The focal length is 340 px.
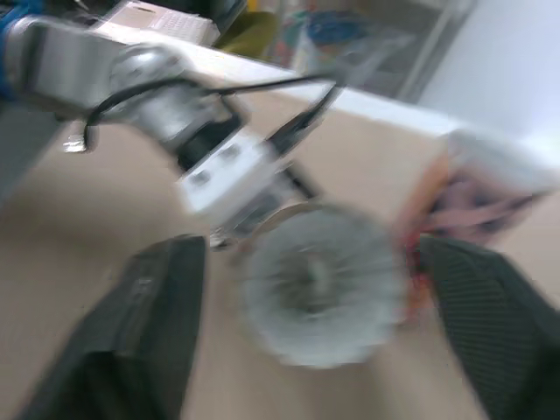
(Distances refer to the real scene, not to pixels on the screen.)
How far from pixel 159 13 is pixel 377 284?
1026 millimetres

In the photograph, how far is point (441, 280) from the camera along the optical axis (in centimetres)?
9.3

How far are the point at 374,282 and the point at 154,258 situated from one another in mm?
110

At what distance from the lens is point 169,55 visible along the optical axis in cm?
23.2

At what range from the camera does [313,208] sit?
14.8 cm

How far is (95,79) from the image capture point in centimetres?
23.0

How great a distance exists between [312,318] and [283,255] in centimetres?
3.3

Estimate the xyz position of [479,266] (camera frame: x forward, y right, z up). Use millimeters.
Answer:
(75, 43, -12)

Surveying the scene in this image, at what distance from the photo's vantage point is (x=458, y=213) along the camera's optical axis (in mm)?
212

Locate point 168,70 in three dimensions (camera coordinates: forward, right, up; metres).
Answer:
(0.227, -0.076, 0.094)

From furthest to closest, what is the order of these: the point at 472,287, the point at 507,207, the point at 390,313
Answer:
the point at 507,207, the point at 390,313, the point at 472,287

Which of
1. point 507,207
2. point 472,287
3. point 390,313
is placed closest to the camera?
point 472,287

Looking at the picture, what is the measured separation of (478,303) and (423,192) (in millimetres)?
171

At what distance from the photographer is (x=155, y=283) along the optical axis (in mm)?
65

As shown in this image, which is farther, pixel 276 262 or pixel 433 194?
pixel 433 194

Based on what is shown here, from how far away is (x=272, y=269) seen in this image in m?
0.157

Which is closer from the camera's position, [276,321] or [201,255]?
[201,255]

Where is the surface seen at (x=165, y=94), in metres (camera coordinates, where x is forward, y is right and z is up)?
(0.221, -0.076, 0.076)

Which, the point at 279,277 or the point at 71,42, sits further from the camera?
the point at 71,42

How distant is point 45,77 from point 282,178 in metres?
0.181

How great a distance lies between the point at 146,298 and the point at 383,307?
116mm

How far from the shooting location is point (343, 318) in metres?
0.157

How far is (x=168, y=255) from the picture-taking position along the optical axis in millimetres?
72
